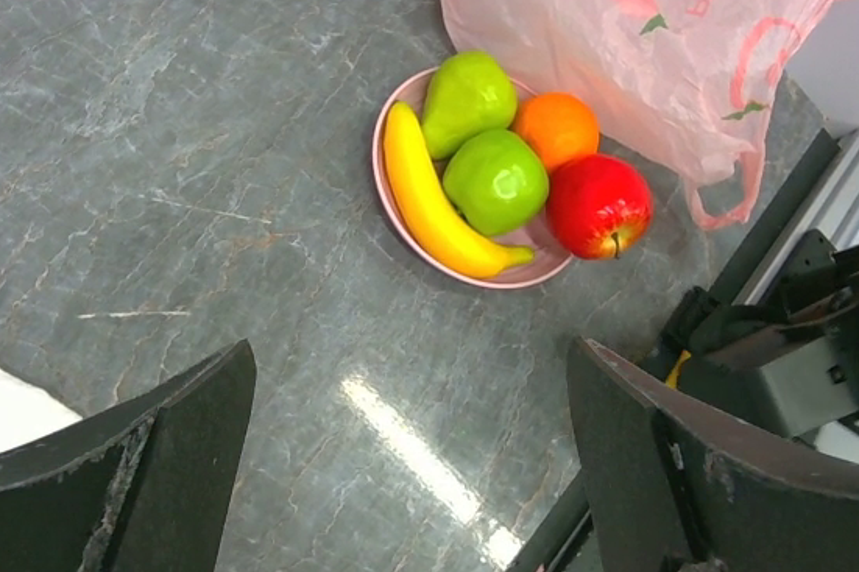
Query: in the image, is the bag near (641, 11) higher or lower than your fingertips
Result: In the image, the bag near (641, 11) appears higher than the fingertips.
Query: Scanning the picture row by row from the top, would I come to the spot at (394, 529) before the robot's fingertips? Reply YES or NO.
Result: NO.
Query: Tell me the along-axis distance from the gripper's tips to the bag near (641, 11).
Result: Approx. 37.0cm.
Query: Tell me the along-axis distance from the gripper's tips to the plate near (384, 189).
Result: Approx. 26.9cm.
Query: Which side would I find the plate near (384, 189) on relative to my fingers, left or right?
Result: Left, judging by the image.
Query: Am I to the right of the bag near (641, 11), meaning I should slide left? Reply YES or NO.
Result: NO.
